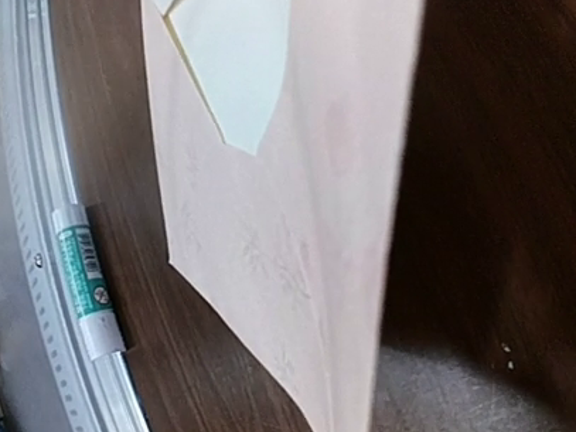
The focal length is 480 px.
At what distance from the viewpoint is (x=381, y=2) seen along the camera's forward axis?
11.6 centimetres

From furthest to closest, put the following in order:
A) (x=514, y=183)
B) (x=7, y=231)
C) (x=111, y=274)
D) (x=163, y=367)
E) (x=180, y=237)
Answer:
(x=7, y=231) > (x=111, y=274) > (x=163, y=367) > (x=180, y=237) > (x=514, y=183)

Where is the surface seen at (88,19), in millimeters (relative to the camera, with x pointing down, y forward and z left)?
(-111, 243, 116)

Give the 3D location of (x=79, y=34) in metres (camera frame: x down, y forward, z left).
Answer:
(-0.105, 0.251, 0.124)

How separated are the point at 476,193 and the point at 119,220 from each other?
17.3 cm

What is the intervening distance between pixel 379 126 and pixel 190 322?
11.5cm

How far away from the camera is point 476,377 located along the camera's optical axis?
109 mm

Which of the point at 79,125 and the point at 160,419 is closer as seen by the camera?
the point at 160,419

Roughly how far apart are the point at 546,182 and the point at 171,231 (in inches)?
5.66

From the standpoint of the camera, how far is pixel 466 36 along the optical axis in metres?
0.104

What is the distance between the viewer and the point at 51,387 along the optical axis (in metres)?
0.332

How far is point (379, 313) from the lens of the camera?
0.412 ft

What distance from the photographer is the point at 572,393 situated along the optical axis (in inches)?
3.63

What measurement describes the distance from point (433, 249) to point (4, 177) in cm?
38.7

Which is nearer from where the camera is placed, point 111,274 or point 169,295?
point 169,295

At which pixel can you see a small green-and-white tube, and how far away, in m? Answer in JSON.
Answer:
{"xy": [88, 285], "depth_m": 0.230}

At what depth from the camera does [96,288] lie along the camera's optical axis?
0.759ft

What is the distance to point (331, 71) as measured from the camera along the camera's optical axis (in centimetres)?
12.7
